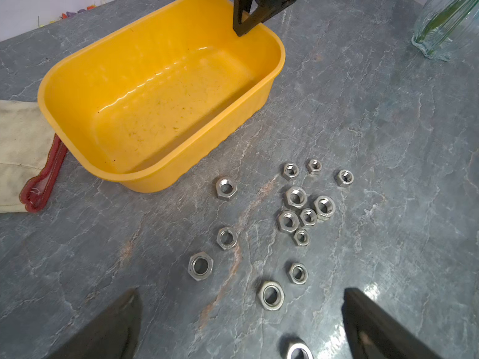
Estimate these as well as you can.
- the yellow storage box near <158, 95> ahead of fingertips along the tool axis: 24.4 cm.
- the yellow storage box near <158, 95> alignment move from the tool axis: Left: 11.1 cm and up: 5.8 cm.
